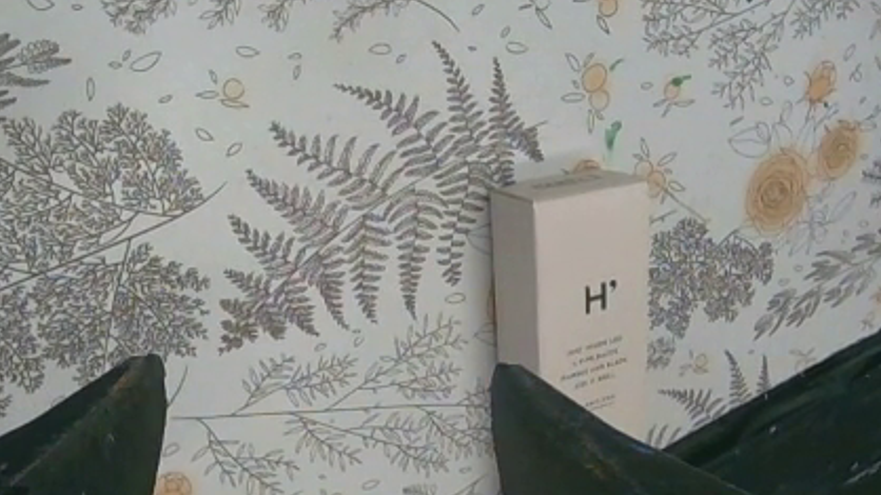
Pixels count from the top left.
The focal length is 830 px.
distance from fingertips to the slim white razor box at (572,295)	20.6 cm.
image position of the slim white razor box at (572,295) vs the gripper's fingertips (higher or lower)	Higher.
